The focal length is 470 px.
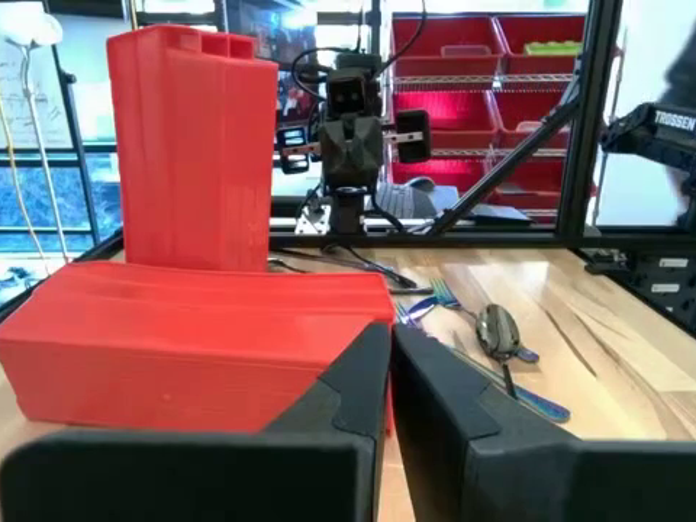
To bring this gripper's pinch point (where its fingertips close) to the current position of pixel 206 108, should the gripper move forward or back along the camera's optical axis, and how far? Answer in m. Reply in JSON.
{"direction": "forward", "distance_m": 0.265}

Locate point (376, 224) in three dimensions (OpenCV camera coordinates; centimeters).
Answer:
(4.9, -6.4, 82.2)

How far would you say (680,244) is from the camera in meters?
0.754

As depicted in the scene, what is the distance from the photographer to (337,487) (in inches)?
1.39

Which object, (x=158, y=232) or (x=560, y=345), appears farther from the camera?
(x=560, y=345)

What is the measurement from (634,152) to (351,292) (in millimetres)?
736

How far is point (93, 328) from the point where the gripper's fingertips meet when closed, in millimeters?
295

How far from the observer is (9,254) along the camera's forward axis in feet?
10.551

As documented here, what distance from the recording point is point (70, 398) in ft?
1.138

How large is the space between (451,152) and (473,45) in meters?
0.324

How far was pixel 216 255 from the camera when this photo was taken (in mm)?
424

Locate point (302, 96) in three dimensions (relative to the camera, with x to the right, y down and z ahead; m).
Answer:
(-0.056, -0.202, 0.578)

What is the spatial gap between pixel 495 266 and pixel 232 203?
443 millimetres

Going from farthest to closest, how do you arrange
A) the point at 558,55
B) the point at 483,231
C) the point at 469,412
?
the point at 558,55 > the point at 483,231 > the point at 469,412

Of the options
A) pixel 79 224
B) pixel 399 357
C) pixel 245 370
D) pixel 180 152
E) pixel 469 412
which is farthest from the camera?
pixel 79 224

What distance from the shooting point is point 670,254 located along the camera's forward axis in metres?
0.762

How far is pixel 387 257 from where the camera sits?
0.740 meters

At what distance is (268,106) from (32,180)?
3404 millimetres

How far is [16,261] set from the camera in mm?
3129

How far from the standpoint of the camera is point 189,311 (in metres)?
0.340

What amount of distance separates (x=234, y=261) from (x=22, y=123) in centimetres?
333.8

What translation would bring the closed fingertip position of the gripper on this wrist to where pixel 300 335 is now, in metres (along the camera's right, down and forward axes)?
(-0.040, 0.028, 0.195)

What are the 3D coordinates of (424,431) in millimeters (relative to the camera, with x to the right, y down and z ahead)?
(12, 28, 76)

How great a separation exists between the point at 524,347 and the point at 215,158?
35.6 centimetres

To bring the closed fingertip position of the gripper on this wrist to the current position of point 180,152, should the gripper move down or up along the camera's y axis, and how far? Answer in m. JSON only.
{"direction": "up", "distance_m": 0.109}

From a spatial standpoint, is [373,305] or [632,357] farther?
[632,357]
